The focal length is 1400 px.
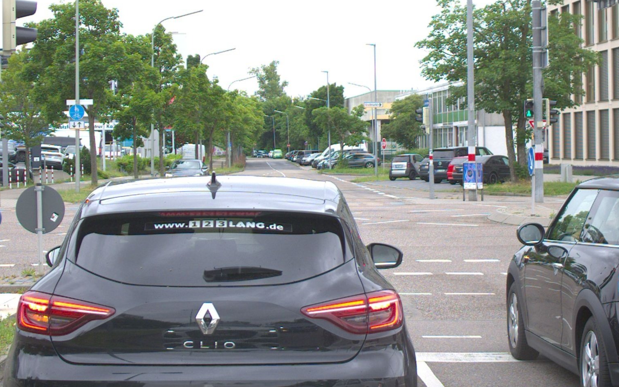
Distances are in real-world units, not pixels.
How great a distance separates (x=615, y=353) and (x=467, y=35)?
163 feet

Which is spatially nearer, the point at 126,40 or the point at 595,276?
the point at 595,276

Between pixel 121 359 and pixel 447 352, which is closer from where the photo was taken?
pixel 121 359

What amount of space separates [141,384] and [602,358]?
144 inches

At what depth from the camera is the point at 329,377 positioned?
17.7ft

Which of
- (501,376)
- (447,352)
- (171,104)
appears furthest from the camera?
(171,104)

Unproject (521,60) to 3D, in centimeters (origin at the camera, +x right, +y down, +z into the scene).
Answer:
(837, -521, 5538)

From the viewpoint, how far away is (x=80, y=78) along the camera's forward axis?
5453cm

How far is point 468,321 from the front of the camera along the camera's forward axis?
537 inches

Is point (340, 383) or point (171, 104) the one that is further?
point (171, 104)

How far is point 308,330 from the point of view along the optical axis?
17.5 ft

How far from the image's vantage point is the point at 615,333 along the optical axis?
775cm

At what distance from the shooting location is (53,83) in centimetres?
5744

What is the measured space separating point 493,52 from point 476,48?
0.81m

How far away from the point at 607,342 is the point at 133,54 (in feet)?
157

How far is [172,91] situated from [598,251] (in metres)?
61.5

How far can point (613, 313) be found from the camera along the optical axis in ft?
26.0

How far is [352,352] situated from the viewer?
18.1 ft

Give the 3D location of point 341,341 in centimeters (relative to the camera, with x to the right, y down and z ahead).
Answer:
(12, 56, 533)

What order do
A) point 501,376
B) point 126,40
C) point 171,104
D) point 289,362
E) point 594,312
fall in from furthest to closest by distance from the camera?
1. point 171,104
2. point 126,40
3. point 501,376
4. point 594,312
5. point 289,362

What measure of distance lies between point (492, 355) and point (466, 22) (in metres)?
46.2

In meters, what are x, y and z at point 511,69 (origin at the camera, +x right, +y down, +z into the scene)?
(7.98, -4.87, 55.40)

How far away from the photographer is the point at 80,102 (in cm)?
5684
